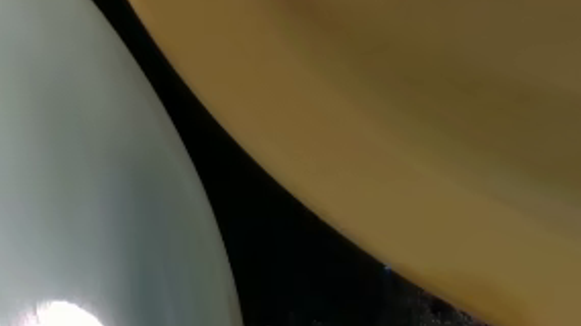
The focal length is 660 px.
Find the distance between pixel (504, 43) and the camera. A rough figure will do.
0.09 m

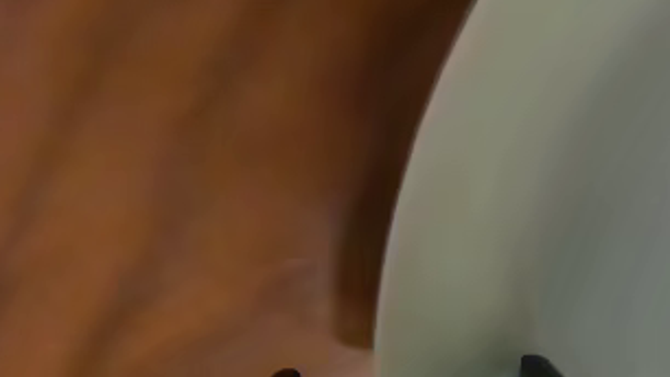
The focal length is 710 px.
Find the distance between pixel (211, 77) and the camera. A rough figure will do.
0.11 m

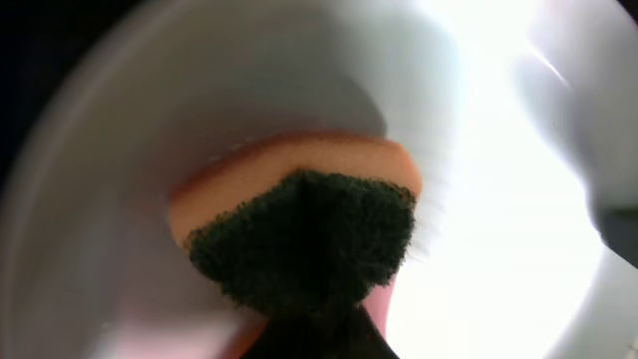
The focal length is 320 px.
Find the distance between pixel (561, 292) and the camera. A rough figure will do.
0.12 m

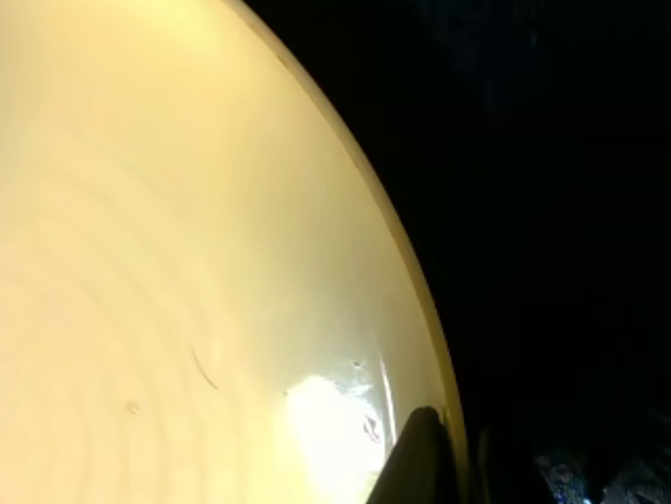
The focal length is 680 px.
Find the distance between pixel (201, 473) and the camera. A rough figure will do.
0.11 m

